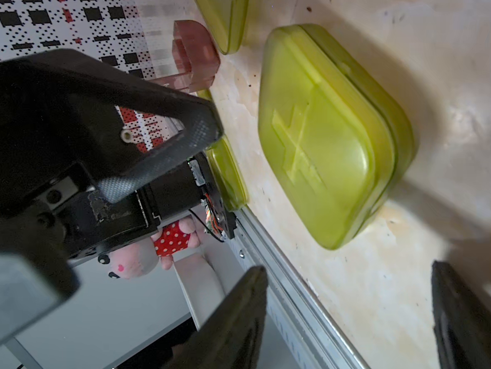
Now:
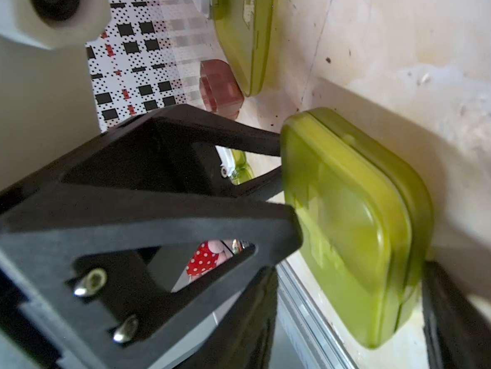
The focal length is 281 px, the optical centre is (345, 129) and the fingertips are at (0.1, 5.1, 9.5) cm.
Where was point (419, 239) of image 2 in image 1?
[398, 168]
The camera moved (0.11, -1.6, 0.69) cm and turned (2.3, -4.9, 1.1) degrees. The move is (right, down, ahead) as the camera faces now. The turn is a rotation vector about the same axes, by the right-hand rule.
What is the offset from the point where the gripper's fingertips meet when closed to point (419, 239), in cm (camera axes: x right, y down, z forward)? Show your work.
In image 1: (398, 168)
Lens distortion: small
Corrected for the turn = (398, 168) rotated by (-2.3, 4.9, -1.1) degrees = (425, 179)
Disparity in y = 179 − 239 = -60 px
Pixels from centre = 179 − 129 = 50 px
Depth = (focal length × move down − pixels from centre × move ahead) / disparity = (281 × (-1.6) − 50 × 0.69) / (-60) = (-449.6 − 34.5) / (-60) = -484.1 / (-60) = 8.1 cm
Right of the camera ≈ 2.1 cm
Down from the camera ≈ 3.0 cm
From the fingertips = (right, down, depth) − fingertips = (2.1, 3.0, 8.1) − (0.1, 5.1, 9.5) = (2.0, -2.1, -1.4) cm
Would closing now pinch that exact spot? no
